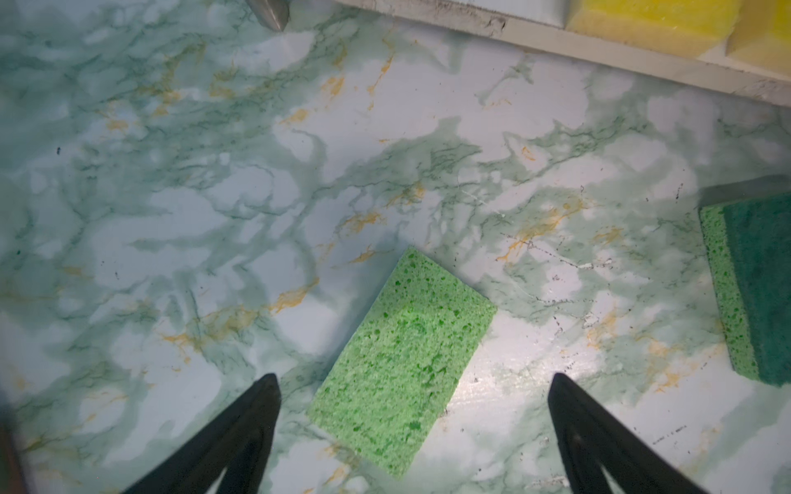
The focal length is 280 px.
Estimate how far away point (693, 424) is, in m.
0.198
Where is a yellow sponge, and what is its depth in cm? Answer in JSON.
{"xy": [682, 28], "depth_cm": 12.6}
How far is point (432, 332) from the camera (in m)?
0.175
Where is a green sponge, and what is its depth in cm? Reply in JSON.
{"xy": [383, 395], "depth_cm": 17.1}
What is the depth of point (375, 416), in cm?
17.0
